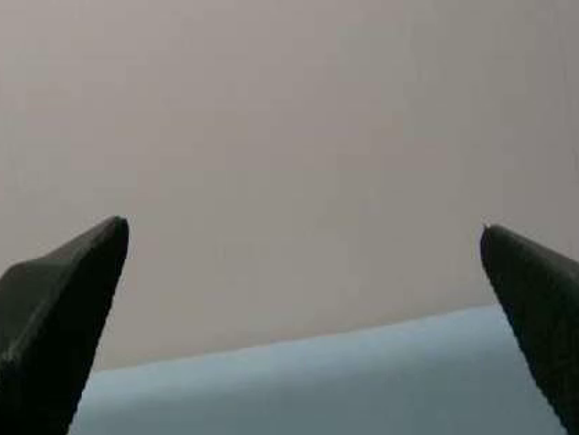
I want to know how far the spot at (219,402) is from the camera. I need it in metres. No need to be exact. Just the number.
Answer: 0.43
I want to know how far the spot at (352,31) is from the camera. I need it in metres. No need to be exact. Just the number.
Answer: 0.80
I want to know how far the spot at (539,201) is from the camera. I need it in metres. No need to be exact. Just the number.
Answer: 0.78
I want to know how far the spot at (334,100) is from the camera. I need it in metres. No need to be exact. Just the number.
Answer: 0.80
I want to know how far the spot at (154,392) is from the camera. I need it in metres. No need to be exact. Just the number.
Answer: 0.45
